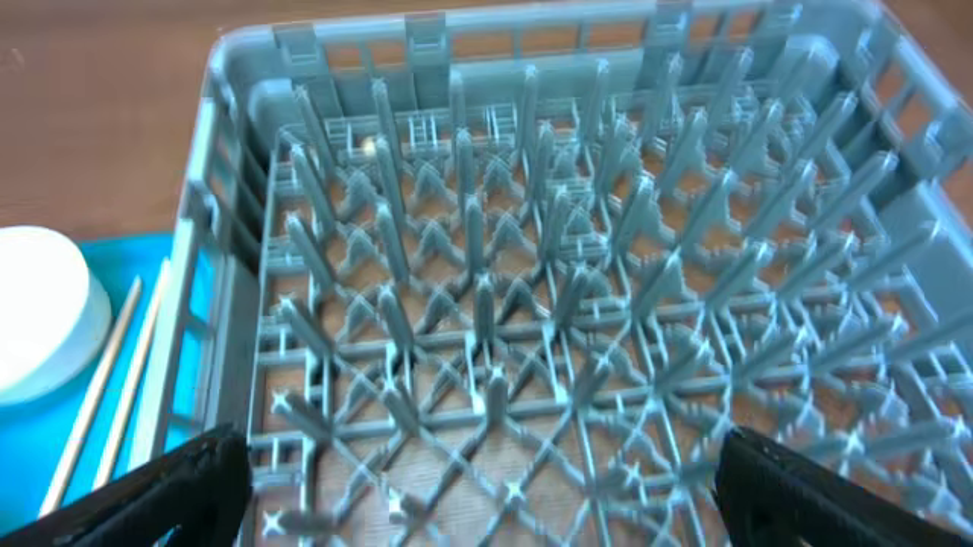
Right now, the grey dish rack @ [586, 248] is 288 mm from the gripper tips.
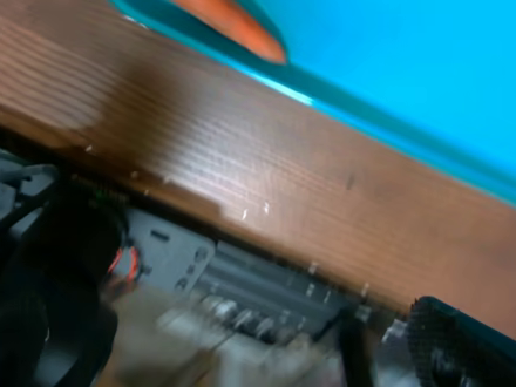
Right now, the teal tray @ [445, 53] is 222 mm from the gripper tips.
